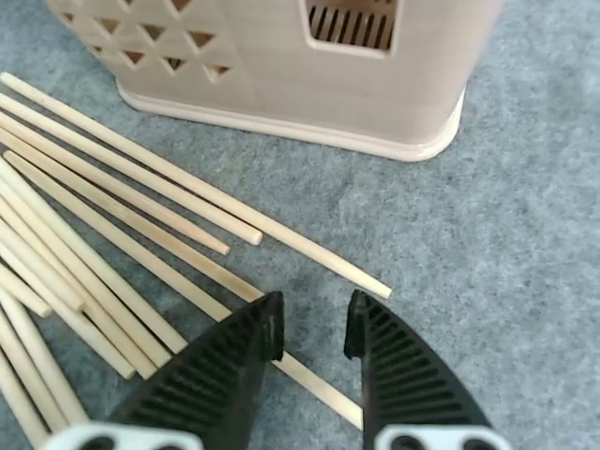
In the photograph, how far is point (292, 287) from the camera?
152mm

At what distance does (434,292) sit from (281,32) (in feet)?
0.318

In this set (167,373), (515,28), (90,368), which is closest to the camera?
(167,373)

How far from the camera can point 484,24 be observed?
3.96 inches

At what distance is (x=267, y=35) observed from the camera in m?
0.116

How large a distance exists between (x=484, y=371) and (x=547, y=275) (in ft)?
0.131

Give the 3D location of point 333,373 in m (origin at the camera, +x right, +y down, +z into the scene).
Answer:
(0.007, 0.050, 0.143)

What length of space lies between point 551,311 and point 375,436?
94 millimetres

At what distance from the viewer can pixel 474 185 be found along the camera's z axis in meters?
0.158

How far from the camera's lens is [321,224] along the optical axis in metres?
0.159

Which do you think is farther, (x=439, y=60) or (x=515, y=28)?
(x=515, y=28)

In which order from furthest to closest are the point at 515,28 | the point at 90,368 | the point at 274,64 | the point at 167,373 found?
the point at 515,28, the point at 90,368, the point at 274,64, the point at 167,373

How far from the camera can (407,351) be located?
10.2 cm

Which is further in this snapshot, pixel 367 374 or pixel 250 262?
pixel 250 262

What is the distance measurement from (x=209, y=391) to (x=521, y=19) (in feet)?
0.607

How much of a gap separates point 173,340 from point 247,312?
1.89 inches

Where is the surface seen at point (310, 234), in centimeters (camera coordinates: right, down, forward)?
(0.0, 0.4, 15.8)

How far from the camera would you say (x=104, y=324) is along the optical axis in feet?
0.491

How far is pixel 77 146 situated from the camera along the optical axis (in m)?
0.174

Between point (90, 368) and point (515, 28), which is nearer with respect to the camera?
point (90, 368)

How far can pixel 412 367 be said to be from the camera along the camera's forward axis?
9.7cm

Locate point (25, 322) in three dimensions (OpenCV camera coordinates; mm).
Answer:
(-105, 35, 155)

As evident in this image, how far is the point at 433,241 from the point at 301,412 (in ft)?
0.245
